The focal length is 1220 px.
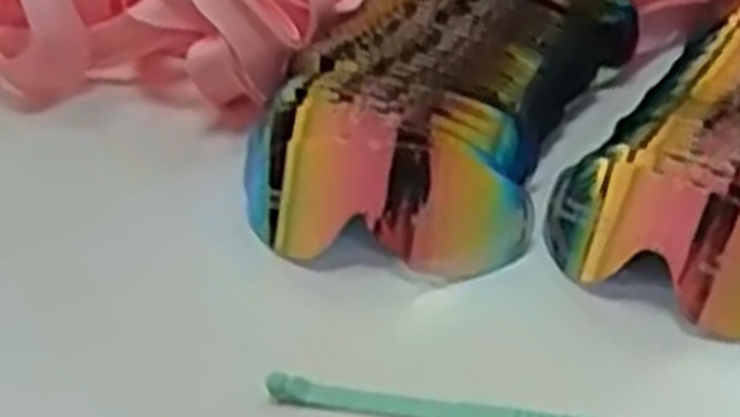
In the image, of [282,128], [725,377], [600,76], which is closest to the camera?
[725,377]

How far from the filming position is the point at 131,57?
25.69 inches

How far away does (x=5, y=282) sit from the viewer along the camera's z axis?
2.679 feet

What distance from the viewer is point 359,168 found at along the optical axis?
508 millimetres

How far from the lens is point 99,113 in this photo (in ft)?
2.180

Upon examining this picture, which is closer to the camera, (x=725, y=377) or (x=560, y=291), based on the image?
(x=725, y=377)

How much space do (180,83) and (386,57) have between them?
146 mm

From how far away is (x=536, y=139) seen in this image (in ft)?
1.886

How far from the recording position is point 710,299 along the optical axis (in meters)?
0.491

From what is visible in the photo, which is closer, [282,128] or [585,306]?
[585,306]

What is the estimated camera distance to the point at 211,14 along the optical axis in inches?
23.34

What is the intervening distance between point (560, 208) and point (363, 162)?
0.090 meters

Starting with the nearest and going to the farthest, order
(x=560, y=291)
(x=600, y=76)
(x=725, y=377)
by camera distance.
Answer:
1. (x=725, y=377)
2. (x=560, y=291)
3. (x=600, y=76)

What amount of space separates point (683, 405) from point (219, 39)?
28.1 centimetres

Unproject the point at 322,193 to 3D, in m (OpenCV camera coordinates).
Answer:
(-0.020, -0.006, 0.521)

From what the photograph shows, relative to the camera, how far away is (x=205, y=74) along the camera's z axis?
611 mm

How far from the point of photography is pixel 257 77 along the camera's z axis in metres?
0.615

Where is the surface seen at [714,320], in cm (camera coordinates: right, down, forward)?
(14.3, 4.7, 49.1)

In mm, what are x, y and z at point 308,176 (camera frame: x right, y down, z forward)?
(-26, -14, 523)

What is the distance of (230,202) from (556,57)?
0.176 m

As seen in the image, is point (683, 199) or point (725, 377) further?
point (683, 199)

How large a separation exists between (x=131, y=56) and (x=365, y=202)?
0.632 feet

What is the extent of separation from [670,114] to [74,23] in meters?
0.308
